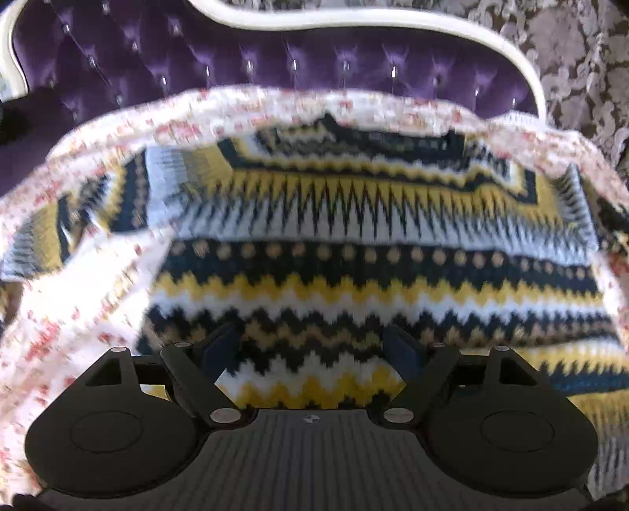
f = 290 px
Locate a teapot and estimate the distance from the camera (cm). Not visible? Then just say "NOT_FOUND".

NOT_FOUND

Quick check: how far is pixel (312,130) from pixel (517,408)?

33.1cm

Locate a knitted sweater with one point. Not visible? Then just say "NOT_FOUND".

(354,275)

